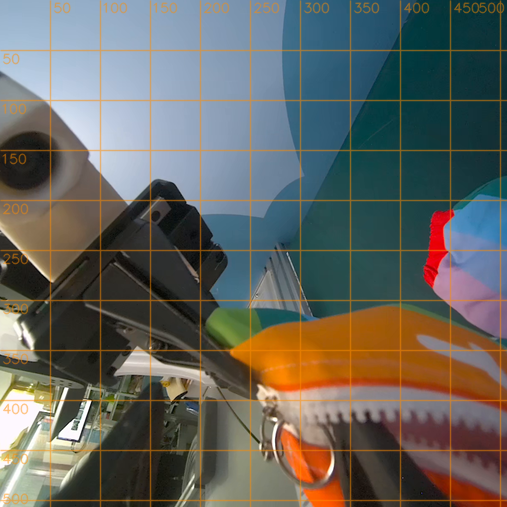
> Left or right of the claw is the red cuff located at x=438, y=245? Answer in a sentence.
To reach the red cuff located at x=438, y=245, the hand has to go right.
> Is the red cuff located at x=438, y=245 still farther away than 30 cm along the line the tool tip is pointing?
no
